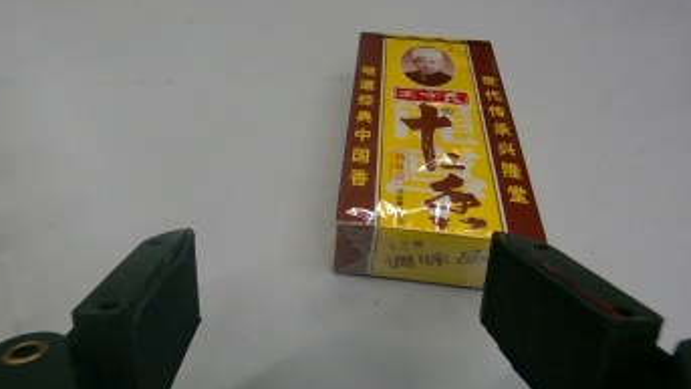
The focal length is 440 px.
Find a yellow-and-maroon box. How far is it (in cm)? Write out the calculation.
Location: (436, 188)
Opposite edges: (345, 150), (526, 169)
Apparent size = √((526 − 345)² + (169 − 150)²) = 182 px
Actual size ≈ 5.7 cm
Depth = focal length × actual size / apparent size = 440 × 5.7 / 182 = 13.8 cm
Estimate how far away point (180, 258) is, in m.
0.09
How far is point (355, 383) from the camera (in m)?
0.12
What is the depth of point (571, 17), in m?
0.26
